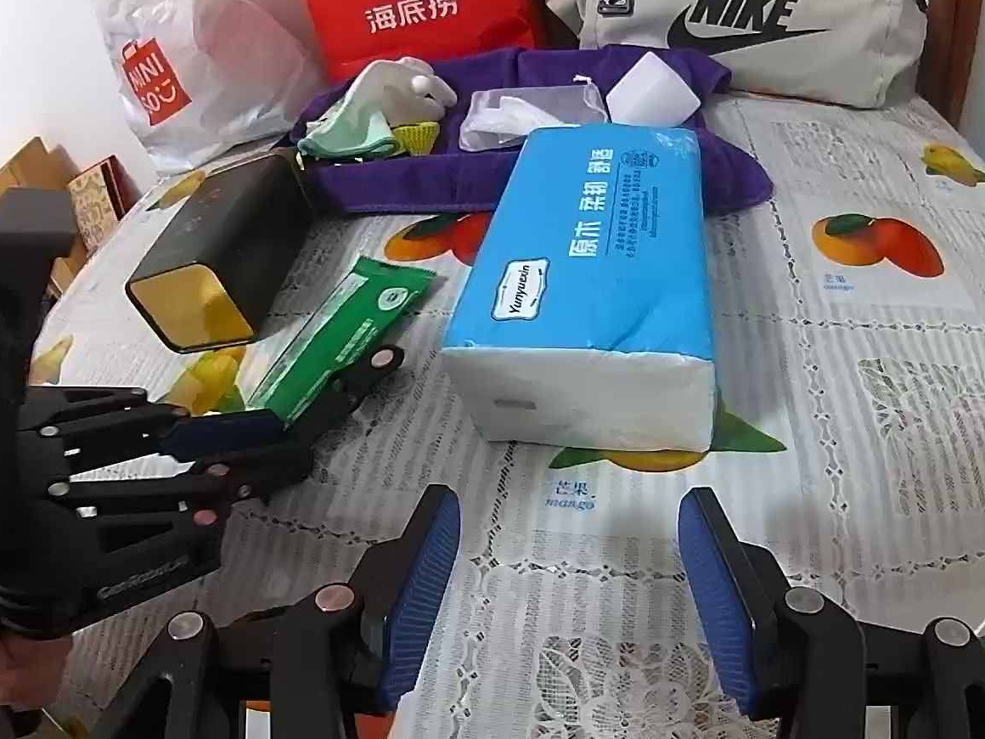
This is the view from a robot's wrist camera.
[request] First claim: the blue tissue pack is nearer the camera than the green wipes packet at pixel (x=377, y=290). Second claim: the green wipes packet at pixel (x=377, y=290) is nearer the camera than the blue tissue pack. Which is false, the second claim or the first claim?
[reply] the second claim
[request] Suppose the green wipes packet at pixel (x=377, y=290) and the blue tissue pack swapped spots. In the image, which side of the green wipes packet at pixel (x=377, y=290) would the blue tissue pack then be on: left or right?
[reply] left
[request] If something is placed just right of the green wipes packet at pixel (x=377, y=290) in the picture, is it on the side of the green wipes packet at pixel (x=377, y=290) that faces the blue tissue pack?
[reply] yes
